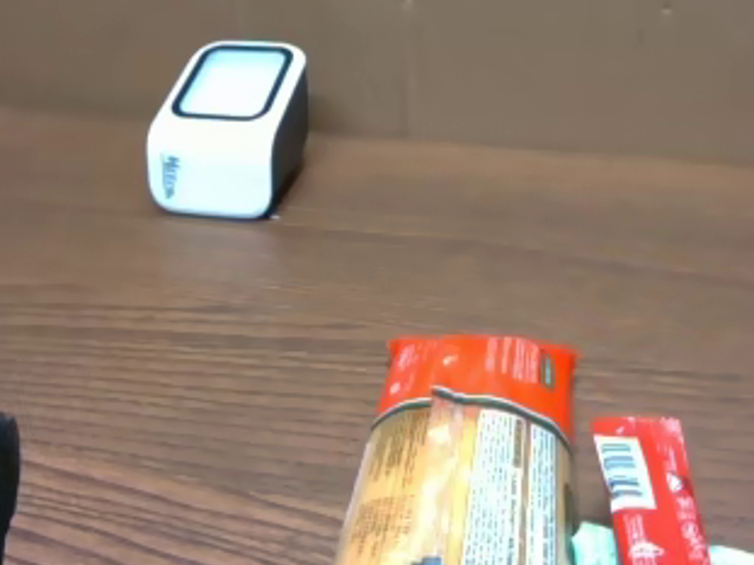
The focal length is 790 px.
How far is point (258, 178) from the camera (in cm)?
51.7
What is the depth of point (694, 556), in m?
0.24
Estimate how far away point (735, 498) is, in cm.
31.2
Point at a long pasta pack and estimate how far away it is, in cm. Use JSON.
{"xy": [461, 515], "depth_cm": 26.5}
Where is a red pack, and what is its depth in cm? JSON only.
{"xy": [665, 563], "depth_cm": 24.2}
